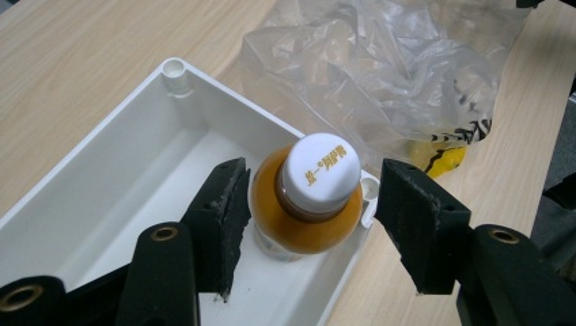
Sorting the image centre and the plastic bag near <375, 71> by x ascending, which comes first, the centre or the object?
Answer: the centre
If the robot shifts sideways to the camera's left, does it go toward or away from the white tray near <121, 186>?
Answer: toward
